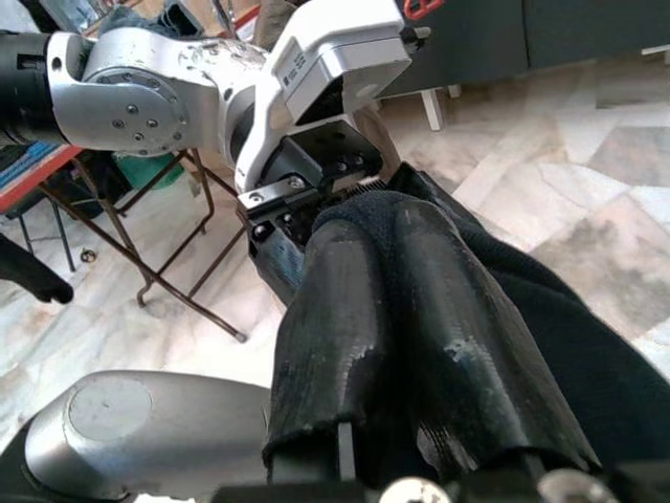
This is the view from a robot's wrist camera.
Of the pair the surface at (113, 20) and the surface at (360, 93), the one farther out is the surface at (113, 20).
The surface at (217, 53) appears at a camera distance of 0.224 metres.
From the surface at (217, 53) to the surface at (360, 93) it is 0.100 metres.
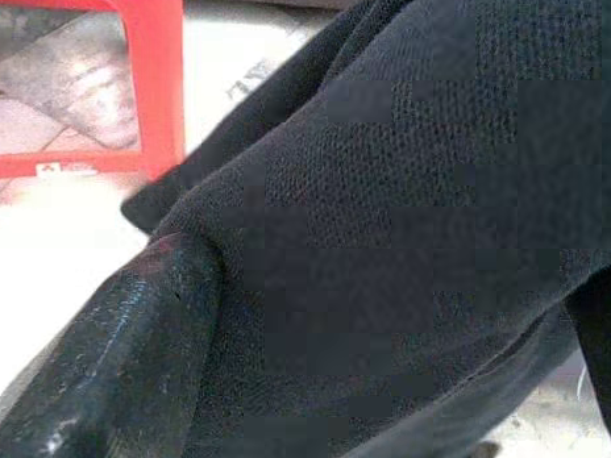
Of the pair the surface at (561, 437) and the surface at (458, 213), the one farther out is the surface at (561, 437).
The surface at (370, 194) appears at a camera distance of 0.078 metres.
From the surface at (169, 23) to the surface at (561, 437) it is 0.669 metres.
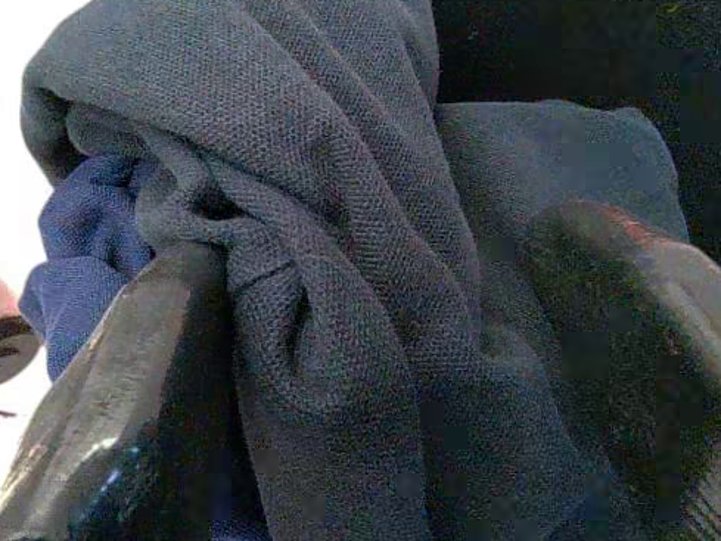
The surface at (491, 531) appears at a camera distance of 0.108 metres.
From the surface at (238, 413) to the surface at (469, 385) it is 0.037 metres.
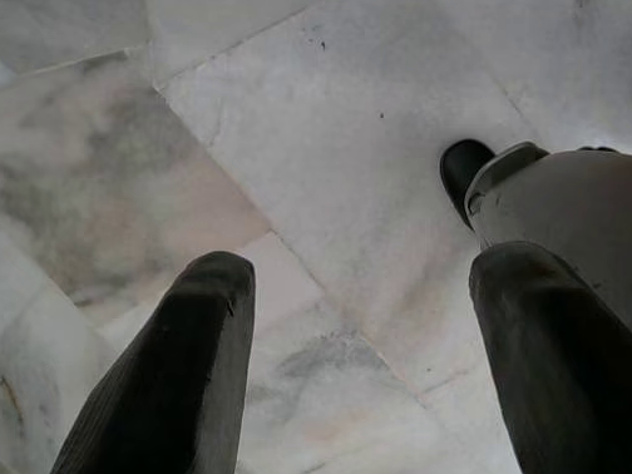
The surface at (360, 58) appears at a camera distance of 0.586 metres.
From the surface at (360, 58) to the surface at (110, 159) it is 0.341 metres.
